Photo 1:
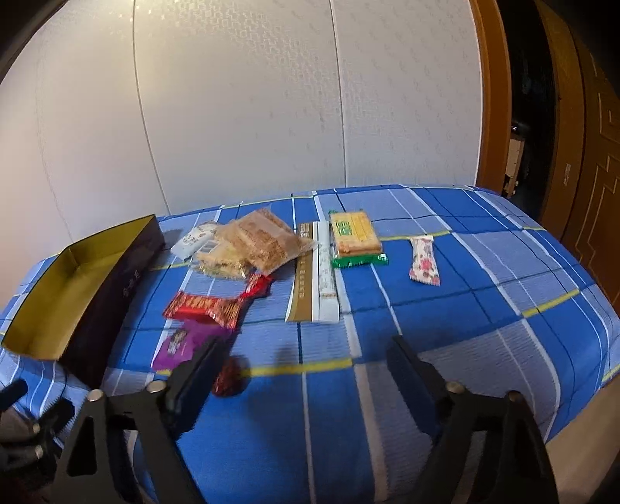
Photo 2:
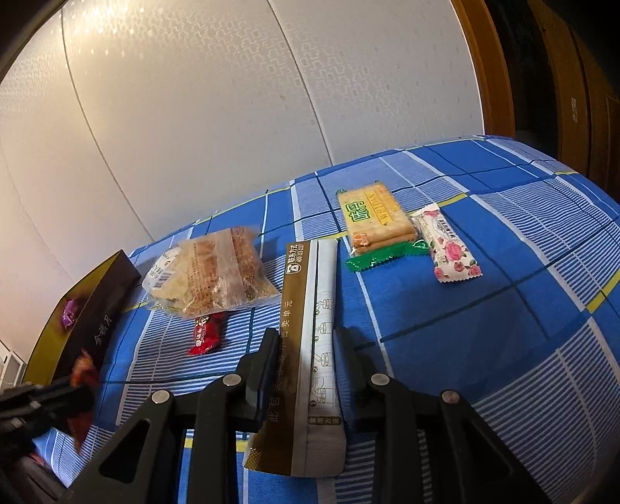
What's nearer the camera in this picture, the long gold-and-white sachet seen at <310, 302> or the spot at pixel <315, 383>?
the spot at pixel <315, 383>
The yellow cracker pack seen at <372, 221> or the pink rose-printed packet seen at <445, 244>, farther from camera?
the yellow cracker pack
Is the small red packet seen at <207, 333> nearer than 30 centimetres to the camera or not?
yes
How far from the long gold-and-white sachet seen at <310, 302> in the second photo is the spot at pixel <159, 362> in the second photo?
13.4 centimetres
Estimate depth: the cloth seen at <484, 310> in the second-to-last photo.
17.2 centimetres
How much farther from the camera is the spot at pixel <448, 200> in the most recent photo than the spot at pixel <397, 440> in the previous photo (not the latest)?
8.2 centimetres
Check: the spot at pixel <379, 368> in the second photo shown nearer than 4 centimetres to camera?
no
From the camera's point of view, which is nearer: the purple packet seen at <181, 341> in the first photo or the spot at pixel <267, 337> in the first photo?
the purple packet seen at <181, 341> in the first photo
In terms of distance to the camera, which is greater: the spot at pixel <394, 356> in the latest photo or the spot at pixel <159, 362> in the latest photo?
the spot at pixel <159, 362> in the latest photo
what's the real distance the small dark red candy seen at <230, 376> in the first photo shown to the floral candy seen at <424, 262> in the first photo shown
20.7 centimetres
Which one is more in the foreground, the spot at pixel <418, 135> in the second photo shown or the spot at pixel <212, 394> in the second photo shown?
the spot at pixel <212, 394> in the second photo shown
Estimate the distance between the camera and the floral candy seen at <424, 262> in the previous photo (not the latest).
22.4 centimetres
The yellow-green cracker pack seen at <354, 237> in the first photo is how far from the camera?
25.9 centimetres
